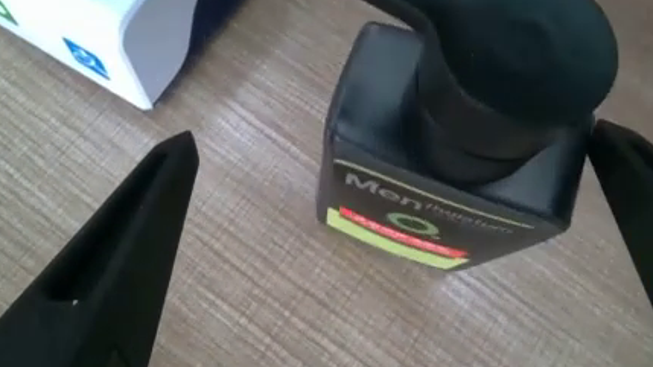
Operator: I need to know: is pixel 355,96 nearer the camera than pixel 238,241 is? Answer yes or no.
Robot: Yes.
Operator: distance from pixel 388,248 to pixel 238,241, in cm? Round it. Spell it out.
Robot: Six centimetres.
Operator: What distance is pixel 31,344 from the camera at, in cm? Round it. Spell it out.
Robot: Seven centimetres.
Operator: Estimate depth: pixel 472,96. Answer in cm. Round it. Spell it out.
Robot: Seven centimetres.
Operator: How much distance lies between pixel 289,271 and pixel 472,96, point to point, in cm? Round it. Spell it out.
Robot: Fourteen centimetres.
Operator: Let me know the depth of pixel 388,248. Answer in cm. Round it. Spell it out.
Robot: Seventeen centimetres.
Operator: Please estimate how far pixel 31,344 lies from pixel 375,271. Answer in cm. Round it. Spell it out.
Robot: Fourteen centimetres.
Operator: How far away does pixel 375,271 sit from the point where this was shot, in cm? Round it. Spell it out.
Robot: Twenty centimetres.
